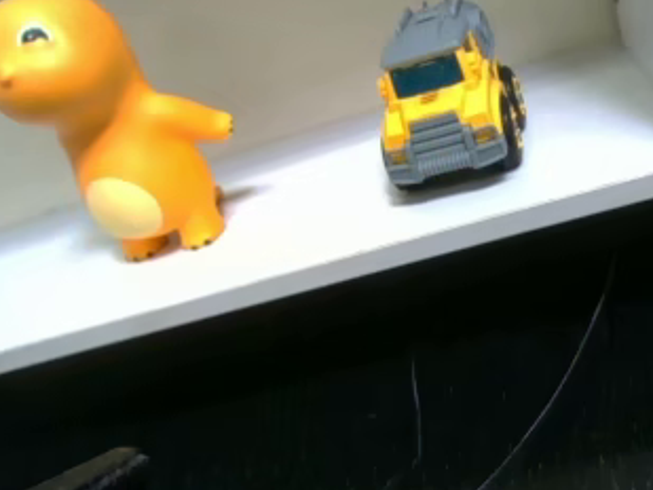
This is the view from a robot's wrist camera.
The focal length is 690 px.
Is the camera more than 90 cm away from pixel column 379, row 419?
no

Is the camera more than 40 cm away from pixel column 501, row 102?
no

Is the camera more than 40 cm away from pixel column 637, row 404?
no

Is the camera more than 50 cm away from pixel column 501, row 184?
no

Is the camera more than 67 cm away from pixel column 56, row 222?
no

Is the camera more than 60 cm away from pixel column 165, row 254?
no

